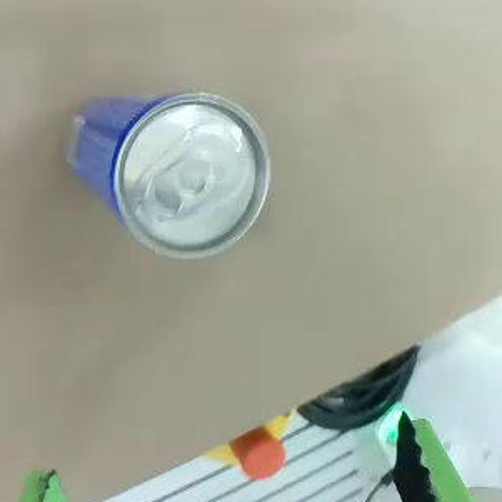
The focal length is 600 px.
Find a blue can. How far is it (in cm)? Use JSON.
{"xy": [180, 175], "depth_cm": 18.4}
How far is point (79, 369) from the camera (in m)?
0.338
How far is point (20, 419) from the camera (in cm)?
33.7
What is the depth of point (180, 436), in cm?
37.6
